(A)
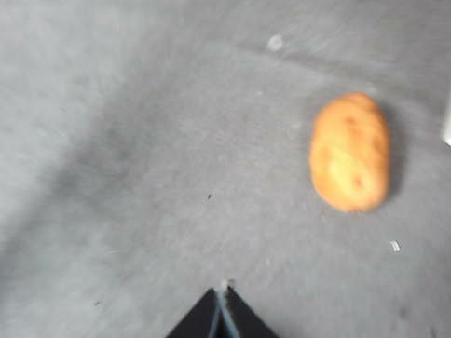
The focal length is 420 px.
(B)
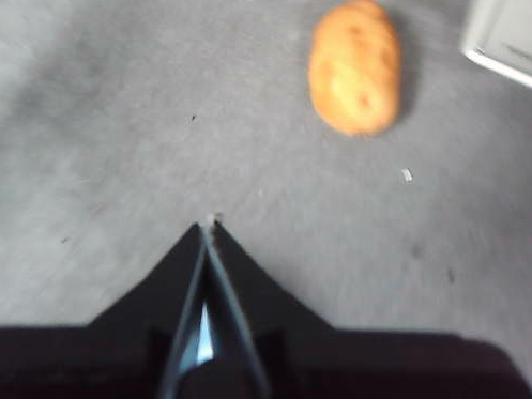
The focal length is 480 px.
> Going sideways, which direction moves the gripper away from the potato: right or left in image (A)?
left
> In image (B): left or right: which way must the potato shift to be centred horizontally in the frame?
left
